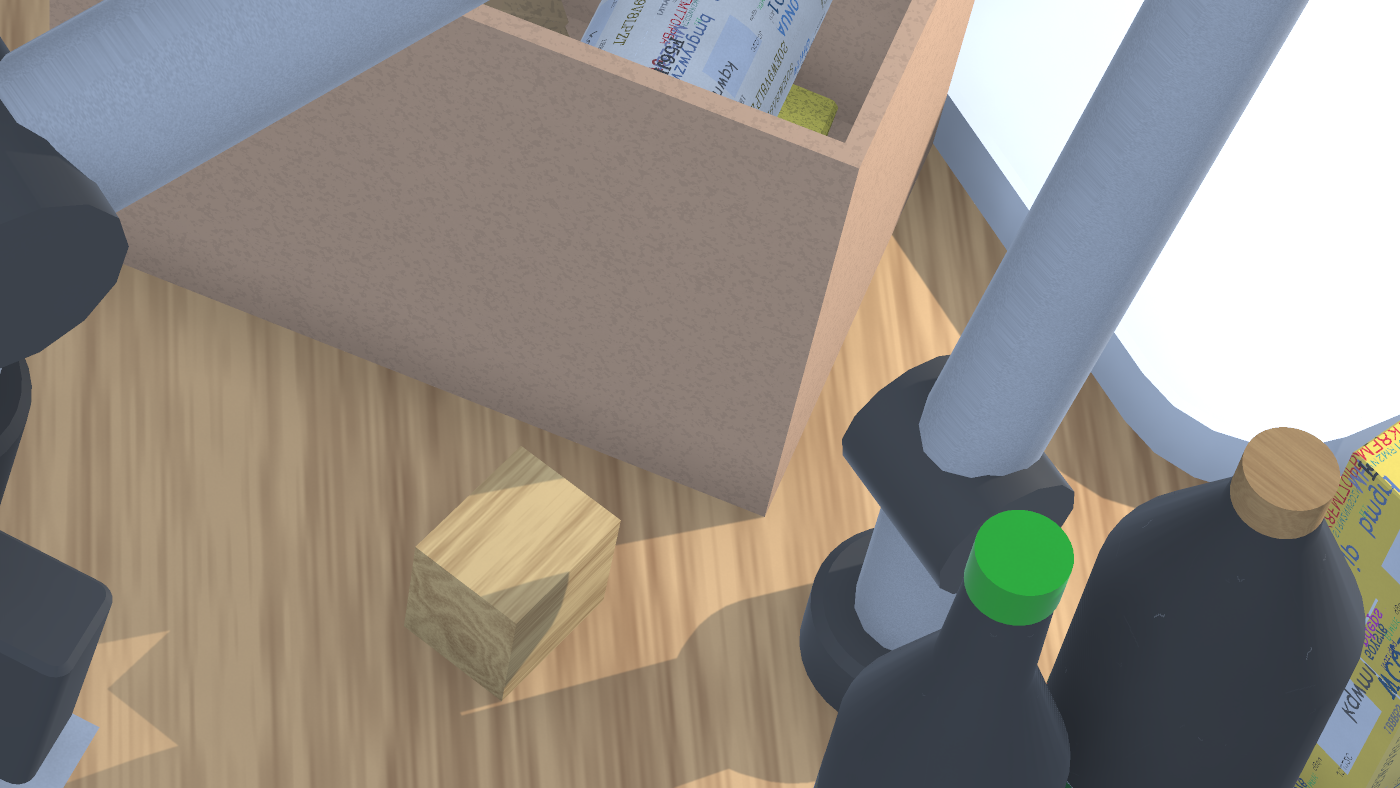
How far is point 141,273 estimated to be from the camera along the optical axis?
63.24 inches

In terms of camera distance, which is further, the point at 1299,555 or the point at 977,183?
the point at 977,183

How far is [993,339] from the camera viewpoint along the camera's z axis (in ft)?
4.534

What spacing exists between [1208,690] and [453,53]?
356 millimetres

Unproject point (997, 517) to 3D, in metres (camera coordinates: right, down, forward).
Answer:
(0.088, 0.037, 1.231)

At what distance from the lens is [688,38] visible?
1.510 m

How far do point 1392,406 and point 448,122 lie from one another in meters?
0.399

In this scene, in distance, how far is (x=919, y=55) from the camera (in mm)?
1464

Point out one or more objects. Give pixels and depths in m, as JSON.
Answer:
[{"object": "block", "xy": [511, 572], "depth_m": 1.487}]

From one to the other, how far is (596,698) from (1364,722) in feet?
0.916

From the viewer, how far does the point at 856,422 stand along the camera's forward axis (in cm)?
144.6

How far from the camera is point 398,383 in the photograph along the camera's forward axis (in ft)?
5.227

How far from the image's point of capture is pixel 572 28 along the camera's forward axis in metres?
1.700

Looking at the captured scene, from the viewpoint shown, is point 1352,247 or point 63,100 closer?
point 63,100

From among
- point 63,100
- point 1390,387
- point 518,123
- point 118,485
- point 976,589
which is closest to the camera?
point 63,100

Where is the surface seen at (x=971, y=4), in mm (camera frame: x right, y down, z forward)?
(105, -151, 1611)

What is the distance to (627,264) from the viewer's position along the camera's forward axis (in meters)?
1.490

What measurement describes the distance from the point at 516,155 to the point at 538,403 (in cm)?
14.3
